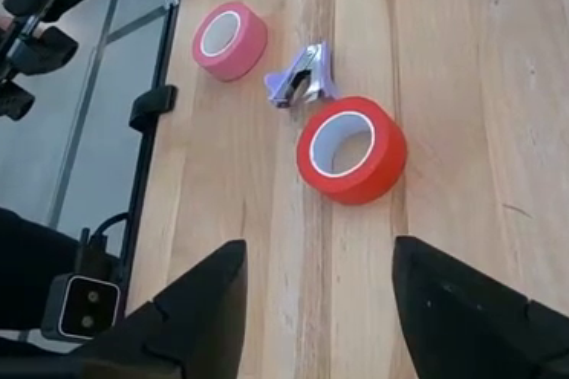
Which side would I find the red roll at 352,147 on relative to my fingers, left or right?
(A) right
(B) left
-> (A) right
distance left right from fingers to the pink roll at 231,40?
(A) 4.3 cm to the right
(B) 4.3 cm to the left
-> (B) 4.3 cm to the left
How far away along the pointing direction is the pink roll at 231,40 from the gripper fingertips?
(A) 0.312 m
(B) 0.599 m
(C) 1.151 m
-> (A) 0.312 m
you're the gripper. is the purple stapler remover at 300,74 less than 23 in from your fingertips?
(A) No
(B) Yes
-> (B) Yes
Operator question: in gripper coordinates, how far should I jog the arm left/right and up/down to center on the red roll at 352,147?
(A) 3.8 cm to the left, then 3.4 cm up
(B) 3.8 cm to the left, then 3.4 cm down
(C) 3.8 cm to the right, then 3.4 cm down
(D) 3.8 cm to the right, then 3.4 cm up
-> (C) 3.8 cm to the right, then 3.4 cm down
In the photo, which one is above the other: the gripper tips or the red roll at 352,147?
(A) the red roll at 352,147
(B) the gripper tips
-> (A) the red roll at 352,147
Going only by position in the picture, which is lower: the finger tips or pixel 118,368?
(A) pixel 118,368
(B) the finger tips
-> (A) pixel 118,368
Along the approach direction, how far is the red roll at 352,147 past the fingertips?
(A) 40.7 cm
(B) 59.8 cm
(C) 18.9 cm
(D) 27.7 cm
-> (C) 18.9 cm
